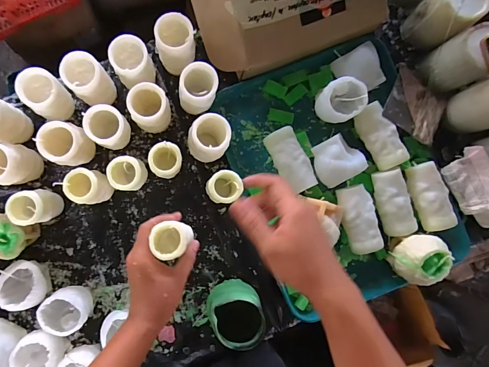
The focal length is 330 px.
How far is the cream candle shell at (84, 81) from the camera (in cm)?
53.2
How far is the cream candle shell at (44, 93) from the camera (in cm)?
53.1
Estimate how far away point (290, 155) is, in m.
0.555
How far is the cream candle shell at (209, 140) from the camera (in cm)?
54.8
